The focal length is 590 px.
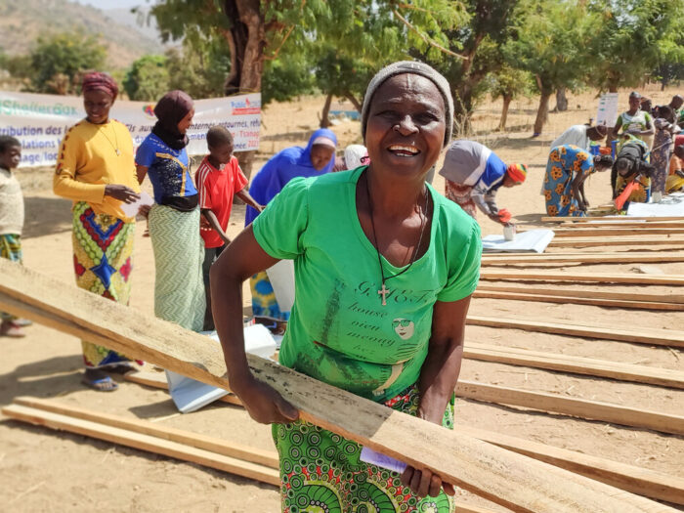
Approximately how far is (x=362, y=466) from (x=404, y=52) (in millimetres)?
12433

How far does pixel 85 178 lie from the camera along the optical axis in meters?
3.81

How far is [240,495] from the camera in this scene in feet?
9.27

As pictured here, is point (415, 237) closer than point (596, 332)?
Yes

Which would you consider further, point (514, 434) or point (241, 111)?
point (241, 111)

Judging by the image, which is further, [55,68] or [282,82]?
[55,68]

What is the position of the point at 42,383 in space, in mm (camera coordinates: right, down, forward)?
(-2157, 915, 4254)

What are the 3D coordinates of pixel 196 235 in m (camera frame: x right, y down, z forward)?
(-1.06, -0.15, 4.30)

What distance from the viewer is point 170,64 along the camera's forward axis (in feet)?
112

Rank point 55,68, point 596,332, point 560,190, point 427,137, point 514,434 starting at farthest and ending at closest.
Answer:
1. point 55,68
2. point 560,190
3. point 596,332
4. point 514,434
5. point 427,137

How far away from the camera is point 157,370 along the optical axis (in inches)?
176

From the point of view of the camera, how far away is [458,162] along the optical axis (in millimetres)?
5688

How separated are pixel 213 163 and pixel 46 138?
5825 mm

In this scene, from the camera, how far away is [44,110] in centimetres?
891

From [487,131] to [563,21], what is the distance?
188 inches

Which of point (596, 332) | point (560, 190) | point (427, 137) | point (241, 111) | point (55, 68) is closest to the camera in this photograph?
point (427, 137)

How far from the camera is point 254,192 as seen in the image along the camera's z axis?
4699mm

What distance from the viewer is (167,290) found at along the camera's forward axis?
165 inches

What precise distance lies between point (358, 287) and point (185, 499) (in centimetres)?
200

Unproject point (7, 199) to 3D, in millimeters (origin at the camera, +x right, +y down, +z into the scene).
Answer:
(-2855, -484, 5039)

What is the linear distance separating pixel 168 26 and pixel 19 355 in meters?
7.76

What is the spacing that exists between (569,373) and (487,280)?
1824 millimetres

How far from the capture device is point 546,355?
3.40m
